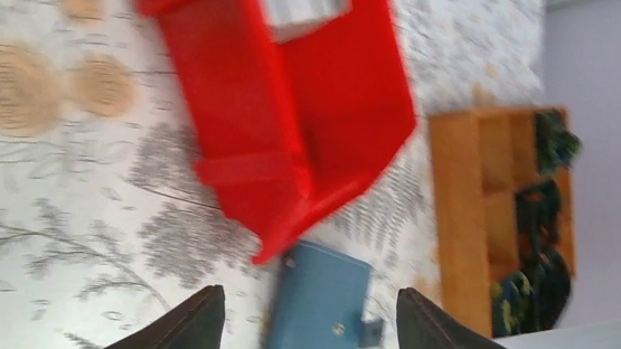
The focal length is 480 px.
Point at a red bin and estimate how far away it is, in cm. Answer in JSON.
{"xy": [284, 134], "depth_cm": 21.5}
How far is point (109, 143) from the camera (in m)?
0.231
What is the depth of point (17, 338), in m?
0.202
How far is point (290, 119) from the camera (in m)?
0.214
